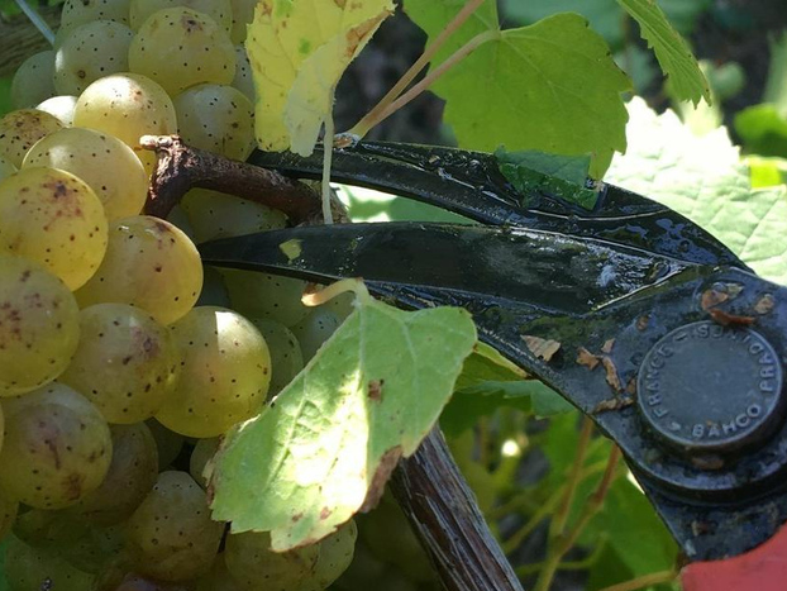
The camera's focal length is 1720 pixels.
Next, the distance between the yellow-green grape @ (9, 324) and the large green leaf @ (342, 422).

Approximately 3.9 cm.

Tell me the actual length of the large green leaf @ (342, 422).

Maybe 3.6 cm.

